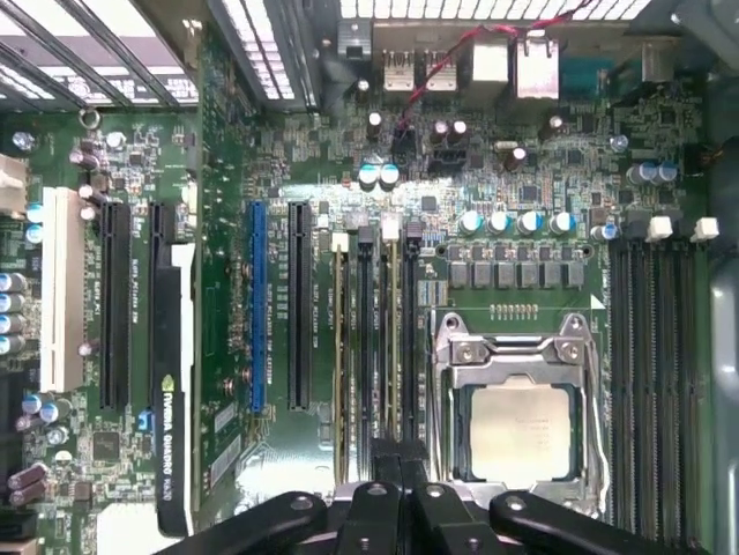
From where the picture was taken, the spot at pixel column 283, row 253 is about 0.205 m away.
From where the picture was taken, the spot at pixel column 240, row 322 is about 0.174 m away.
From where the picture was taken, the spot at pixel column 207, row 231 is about 0.138 m away.
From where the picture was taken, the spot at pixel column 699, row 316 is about 0.205 m away.
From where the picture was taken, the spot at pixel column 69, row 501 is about 0.201 m away.
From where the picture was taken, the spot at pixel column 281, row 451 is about 0.202 m away.
